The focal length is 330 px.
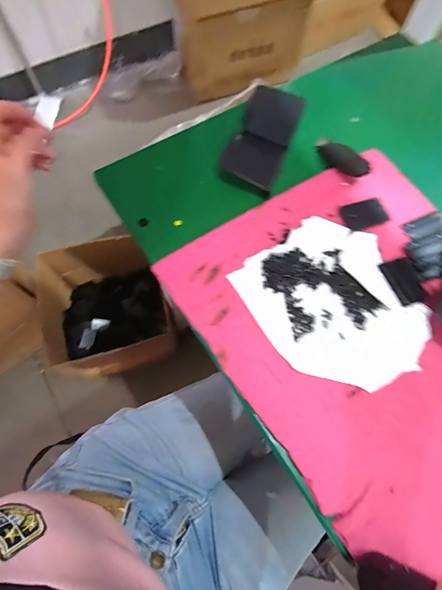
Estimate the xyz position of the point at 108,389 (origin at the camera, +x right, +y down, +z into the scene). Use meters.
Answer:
(-0.363, 0.305, 1.077)

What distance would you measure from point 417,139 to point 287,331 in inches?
18.76

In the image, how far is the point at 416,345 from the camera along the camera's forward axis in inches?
13.42

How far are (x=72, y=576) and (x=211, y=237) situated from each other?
1.031ft

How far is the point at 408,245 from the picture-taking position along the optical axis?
381 millimetres

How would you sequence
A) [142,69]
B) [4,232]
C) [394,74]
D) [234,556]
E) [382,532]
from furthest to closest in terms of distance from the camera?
[142,69] > [394,74] > [234,556] > [4,232] > [382,532]

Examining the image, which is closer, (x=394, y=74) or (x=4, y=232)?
(x=4, y=232)

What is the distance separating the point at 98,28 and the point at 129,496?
161.1 centimetres

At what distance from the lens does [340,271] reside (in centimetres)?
36.8

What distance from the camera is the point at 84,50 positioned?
138.5cm

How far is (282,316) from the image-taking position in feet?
1.13

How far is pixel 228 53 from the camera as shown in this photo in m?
1.42

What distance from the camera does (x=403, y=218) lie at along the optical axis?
0.40 m

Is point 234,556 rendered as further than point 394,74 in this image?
No

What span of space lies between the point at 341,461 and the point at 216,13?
5.158 feet

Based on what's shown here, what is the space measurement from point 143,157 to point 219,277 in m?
0.20

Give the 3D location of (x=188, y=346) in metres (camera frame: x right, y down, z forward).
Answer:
(-0.101, 0.162, 1.050)

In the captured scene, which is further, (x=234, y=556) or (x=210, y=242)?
(x=234, y=556)

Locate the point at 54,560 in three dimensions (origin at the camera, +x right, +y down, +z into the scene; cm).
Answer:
(-11.9, 18.9, 23.8)

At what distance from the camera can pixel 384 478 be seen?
29.9 centimetres

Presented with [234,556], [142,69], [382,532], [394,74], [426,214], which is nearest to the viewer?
[382,532]

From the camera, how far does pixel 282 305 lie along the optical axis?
1.147ft

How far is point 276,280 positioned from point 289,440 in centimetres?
15.9
